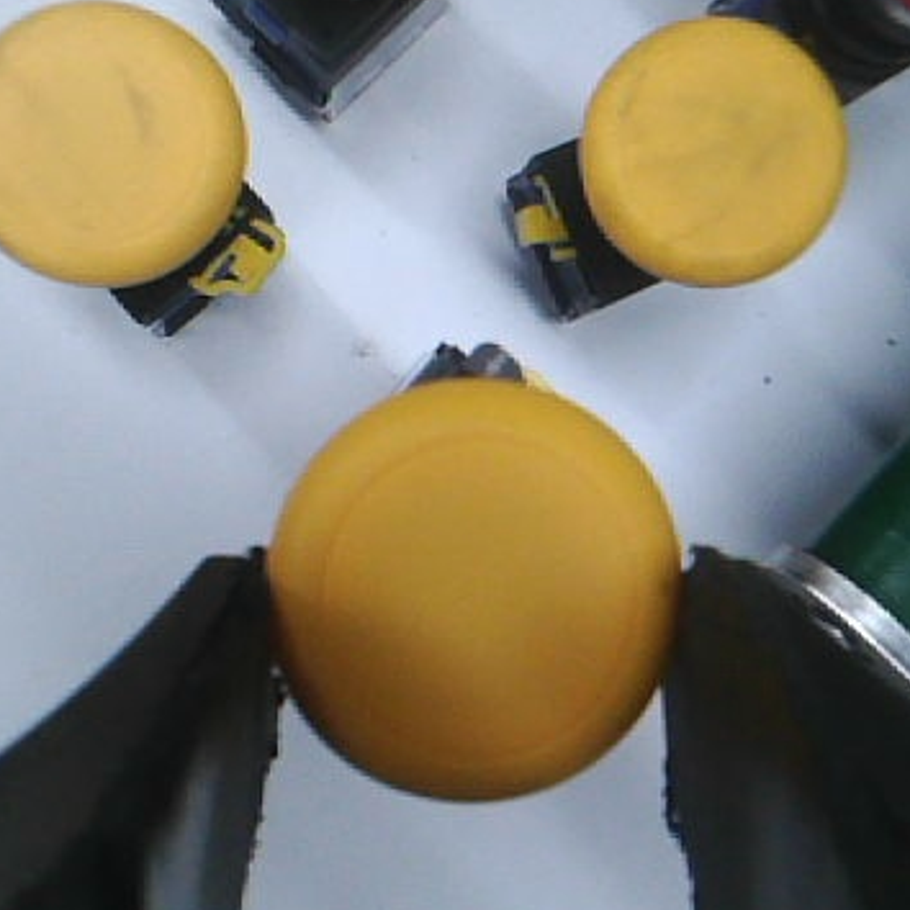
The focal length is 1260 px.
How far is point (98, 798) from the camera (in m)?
0.076
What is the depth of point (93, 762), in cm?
8.2
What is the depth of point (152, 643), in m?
0.103
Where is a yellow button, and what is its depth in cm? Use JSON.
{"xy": [476, 551], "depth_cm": 12.2}
